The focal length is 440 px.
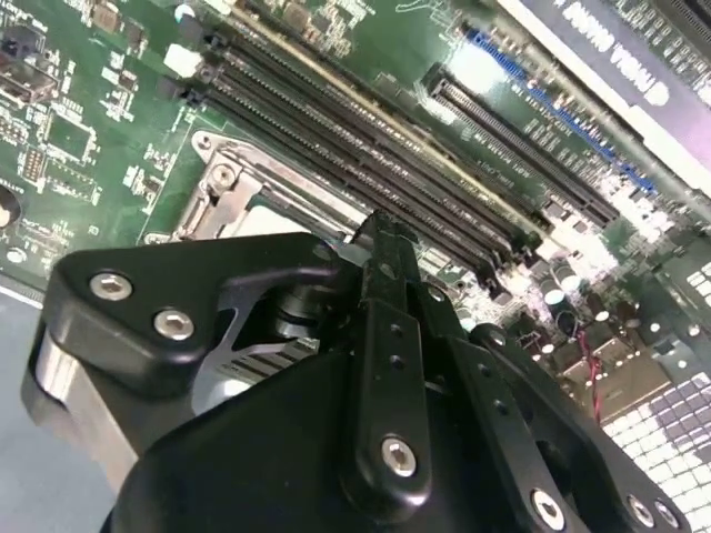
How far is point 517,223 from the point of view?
180mm

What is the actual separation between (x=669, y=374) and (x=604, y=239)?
64 mm

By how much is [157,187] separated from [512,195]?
5.67 inches

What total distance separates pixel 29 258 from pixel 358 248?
17.0cm

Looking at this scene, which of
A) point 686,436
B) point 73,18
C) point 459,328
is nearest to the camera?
point 459,328

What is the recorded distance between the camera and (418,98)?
0.511 feet

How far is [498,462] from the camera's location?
0.069 m

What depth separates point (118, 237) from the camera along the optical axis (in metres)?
0.196

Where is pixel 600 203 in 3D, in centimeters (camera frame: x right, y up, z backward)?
(9.4, 2.3, -16.6)

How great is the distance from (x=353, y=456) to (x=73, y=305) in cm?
4.7

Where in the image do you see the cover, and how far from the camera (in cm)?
(210, 201), 17.9 cm

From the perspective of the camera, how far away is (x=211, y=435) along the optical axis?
60mm

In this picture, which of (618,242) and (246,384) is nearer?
(618,242)

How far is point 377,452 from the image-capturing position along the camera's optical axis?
6.2 centimetres

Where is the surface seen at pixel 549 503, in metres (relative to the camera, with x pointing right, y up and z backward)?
(0.029, -0.035, -0.065)

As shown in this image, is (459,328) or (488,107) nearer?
(459,328)

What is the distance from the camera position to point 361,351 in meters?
0.083

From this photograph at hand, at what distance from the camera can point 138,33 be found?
0.147 meters
